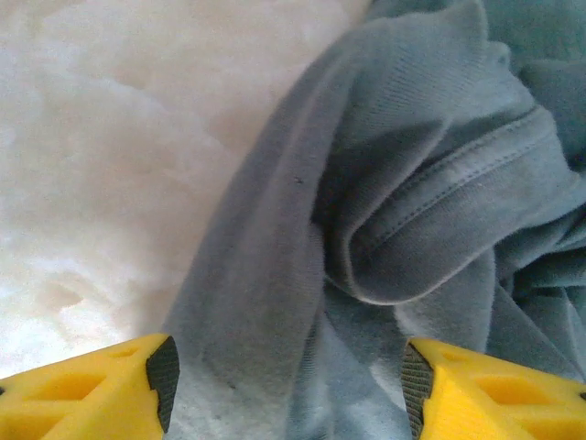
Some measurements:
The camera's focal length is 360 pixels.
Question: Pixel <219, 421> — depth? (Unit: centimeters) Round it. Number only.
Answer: 9

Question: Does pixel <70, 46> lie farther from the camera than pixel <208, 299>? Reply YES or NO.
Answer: YES

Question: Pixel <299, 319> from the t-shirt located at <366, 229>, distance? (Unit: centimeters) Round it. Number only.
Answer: 4

